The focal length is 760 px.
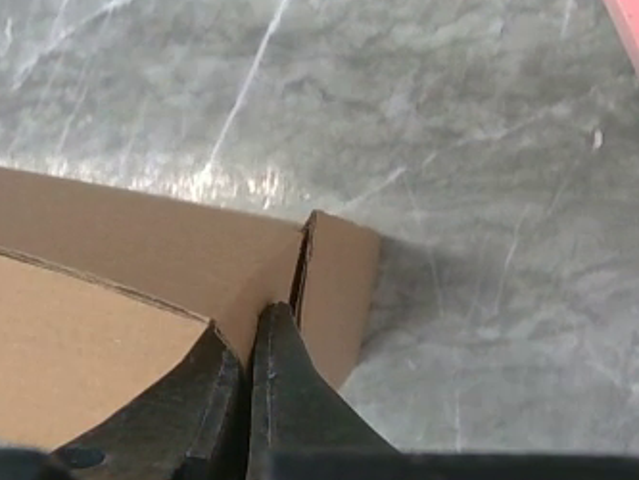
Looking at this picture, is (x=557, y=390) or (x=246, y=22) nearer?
(x=557, y=390)

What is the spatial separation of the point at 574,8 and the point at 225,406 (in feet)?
0.972

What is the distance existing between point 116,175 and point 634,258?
238mm

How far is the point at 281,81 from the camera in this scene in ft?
1.154

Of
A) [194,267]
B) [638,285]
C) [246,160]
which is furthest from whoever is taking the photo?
[246,160]

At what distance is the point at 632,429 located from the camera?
0.324 m

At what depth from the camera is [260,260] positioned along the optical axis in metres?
0.171

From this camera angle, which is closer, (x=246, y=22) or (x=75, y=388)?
(x=75, y=388)

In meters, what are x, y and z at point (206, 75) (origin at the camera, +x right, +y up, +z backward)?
(-0.054, 0.078, -0.357)

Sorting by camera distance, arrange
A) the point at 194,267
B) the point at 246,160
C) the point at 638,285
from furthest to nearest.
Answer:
the point at 246,160, the point at 638,285, the point at 194,267

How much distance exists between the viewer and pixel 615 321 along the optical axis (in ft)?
1.070

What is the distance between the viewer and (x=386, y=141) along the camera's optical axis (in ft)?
1.126

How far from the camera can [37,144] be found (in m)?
0.369

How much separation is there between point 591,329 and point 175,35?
0.233 m

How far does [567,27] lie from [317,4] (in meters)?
0.112

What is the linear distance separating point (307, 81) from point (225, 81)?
0.130 ft

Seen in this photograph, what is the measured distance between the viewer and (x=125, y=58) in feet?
1.193

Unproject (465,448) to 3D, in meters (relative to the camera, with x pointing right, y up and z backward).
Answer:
(0.063, -0.091, -0.333)

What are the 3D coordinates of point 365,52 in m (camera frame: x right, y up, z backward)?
(0.021, 0.086, -0.346)

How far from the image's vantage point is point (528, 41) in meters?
0.336

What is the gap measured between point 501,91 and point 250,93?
0.114 meters

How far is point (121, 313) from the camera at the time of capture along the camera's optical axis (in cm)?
17.3

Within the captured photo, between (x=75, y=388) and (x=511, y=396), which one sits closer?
(x=75, y=388)
